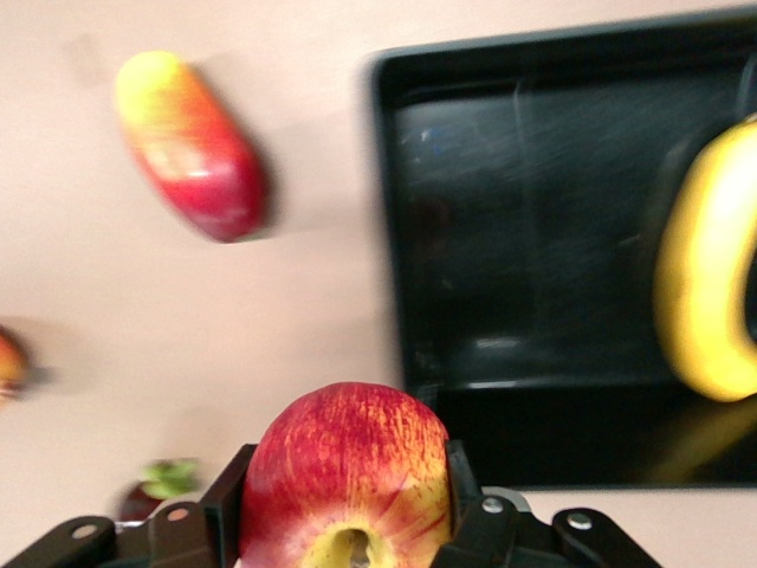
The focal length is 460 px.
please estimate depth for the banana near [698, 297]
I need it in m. 0.284 m
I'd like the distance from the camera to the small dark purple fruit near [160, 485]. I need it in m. 0.390 m
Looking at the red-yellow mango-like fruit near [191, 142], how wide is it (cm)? 6.5 cm
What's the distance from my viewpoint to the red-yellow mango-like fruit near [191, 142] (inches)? 10.6 in
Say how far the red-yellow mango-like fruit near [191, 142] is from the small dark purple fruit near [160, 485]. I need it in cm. 29.3 cm
